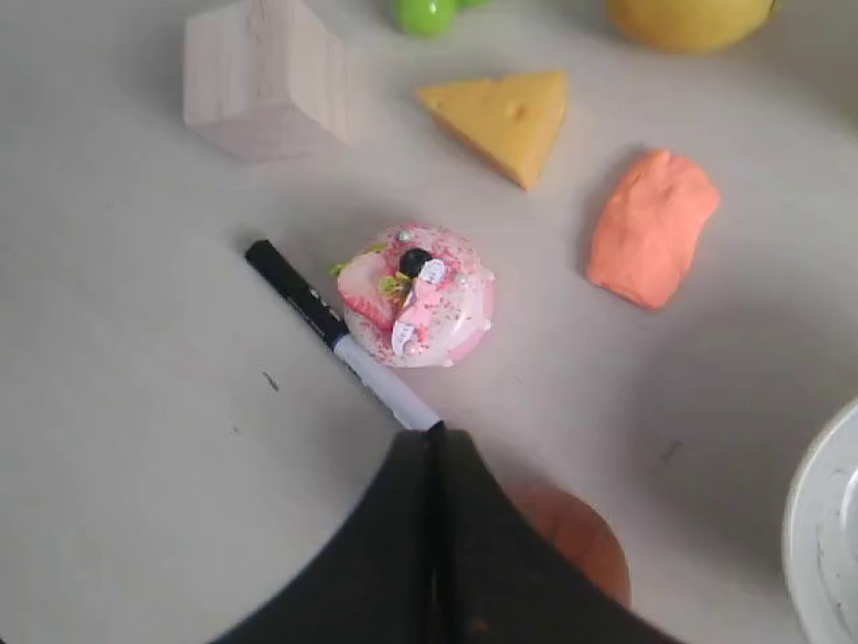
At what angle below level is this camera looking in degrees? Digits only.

68

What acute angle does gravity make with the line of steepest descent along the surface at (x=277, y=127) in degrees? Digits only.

0

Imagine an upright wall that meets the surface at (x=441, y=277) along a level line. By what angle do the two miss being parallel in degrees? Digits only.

54

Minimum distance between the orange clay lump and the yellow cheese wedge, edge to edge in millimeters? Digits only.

33

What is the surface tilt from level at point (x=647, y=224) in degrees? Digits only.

15

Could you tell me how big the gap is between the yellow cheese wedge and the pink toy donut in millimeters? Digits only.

35

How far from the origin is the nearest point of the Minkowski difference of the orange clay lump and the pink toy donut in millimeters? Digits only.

42

